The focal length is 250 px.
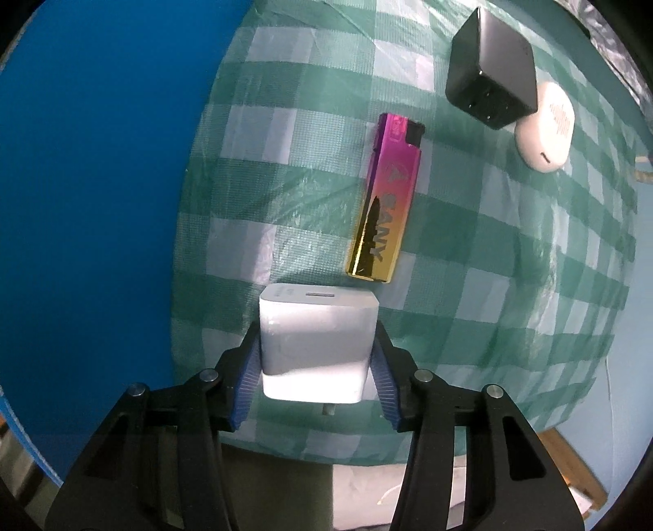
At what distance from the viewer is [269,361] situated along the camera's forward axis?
103 millimetres

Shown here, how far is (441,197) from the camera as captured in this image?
0.11 meters

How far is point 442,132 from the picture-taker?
101mm

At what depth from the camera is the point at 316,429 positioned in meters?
0.13

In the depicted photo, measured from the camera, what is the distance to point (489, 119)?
0.319 feet

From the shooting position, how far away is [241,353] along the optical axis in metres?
0.09

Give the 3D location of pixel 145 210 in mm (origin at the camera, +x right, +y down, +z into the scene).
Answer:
(-72, -22, 86)

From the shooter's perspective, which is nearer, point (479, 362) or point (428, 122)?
point (428, 122)

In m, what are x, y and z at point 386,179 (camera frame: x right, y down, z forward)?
(0.029, -0.036, 0.099)

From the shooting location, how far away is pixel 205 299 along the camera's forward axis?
0.12 m

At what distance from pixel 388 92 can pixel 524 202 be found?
0.10 metres

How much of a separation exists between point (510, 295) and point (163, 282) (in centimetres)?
19.0

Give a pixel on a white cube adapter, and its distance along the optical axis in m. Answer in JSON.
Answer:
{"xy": [316, 339], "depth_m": 0.100}

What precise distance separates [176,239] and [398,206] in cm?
10.7

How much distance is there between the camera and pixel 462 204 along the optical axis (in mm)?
107

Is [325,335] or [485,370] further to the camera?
[485,370]

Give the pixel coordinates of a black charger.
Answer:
(492, 70)

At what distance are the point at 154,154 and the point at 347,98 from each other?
90 mm

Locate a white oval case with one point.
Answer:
[544,126]

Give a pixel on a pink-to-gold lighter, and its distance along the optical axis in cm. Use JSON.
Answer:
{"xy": [383, 201], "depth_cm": 10.1}
